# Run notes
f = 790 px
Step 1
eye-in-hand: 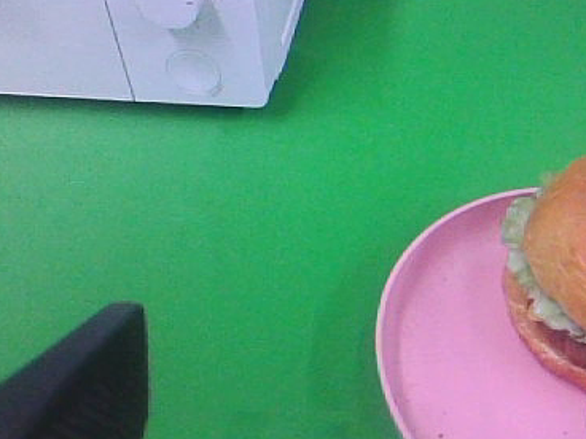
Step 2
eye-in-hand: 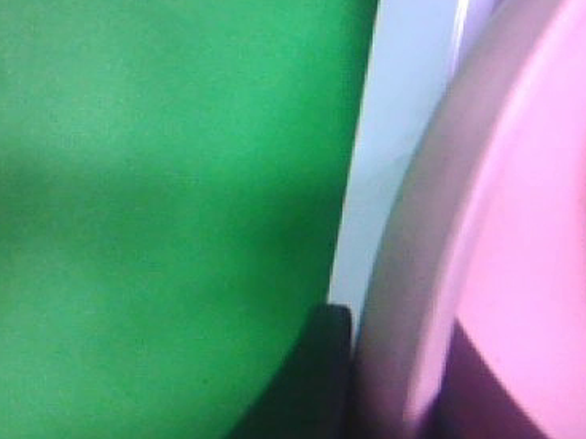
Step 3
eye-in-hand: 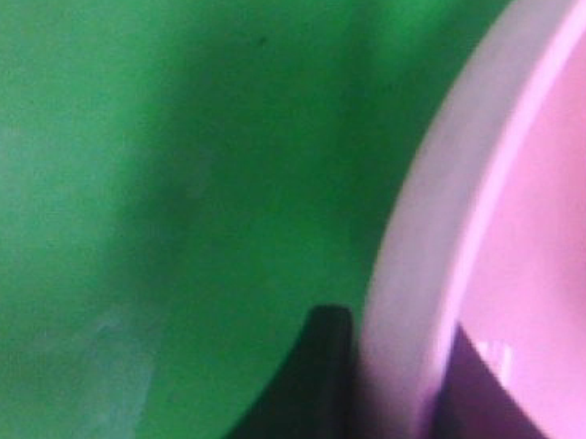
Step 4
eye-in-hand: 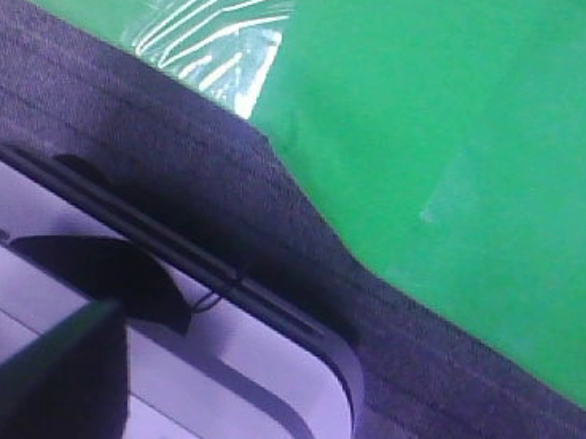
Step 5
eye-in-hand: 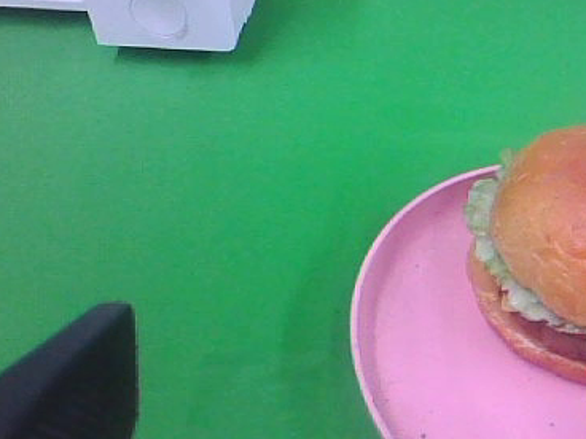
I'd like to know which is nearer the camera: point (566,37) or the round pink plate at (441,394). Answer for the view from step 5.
the round pink plate at (441,394)

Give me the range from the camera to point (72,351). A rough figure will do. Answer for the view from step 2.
0.17 meters

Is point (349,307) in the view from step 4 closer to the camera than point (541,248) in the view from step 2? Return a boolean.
false

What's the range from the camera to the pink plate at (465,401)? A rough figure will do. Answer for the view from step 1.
0.39 meters

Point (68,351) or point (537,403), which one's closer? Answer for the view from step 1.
point (68,351)

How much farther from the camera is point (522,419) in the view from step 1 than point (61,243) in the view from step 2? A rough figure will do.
0.22 meters

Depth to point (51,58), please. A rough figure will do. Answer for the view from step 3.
0.14 meters

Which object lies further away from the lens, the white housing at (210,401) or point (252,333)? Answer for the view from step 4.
point (252,333)

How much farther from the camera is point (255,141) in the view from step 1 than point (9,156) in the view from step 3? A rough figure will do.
0.40 meters

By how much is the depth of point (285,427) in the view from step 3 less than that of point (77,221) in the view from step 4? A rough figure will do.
0.72 meters

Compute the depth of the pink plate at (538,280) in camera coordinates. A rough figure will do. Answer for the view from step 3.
0.14 meters

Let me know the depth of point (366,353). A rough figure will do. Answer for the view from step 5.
0.38 meters

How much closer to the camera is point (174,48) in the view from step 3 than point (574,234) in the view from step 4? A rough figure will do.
0.14 meters

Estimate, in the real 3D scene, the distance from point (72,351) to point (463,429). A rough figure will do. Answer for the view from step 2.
0.11 meters

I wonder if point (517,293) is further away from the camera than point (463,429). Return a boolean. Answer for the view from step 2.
true

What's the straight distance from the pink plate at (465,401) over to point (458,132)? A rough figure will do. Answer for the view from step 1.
0.20 meters

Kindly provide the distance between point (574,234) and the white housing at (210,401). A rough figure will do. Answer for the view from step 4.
0.36 meters

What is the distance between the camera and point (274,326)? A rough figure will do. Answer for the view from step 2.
0.19 meters

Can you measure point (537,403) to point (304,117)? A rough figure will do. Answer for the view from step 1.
0.26 meters

